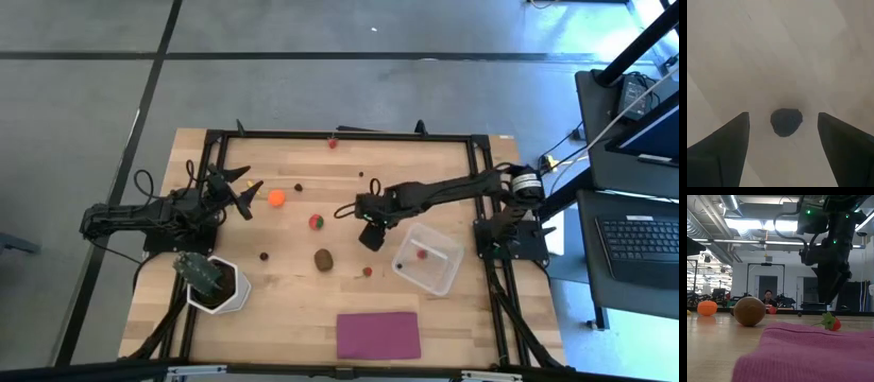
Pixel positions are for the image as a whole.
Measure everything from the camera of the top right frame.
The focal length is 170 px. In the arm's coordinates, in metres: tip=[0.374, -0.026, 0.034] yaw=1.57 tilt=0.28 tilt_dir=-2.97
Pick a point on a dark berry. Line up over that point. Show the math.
Dark berry: at (786, 122)
Where the gripper would land: (785, 111)
Error right in the image ≈ 0.001 m
Error up in the image ≈ -0.009 m
Image right, in the arm's axes = (cos(yaw), sin(yaw)) = (cos(1.57), sin(1.57)) = (0.001, 1.000)
Image up, in the arm's axes = (-sin(yaw), cos(yaw)) = (-1.000, 0.001)
Move = error right · image right + error up · image up = 0.001 · (0.001, 1.000) + (-0.009) · (-1.000, 0.001) = (0.009, 0.001) m
Goal = tip + move = (0.374, -0.026) + (0.009, 0.001) = (0.383, -0.025) m
Length of the move = √(0.009² + 0.001²) = 0.009 m
Lined up before the move (within 0.02 m)? 0.009 < 0.02, so yes
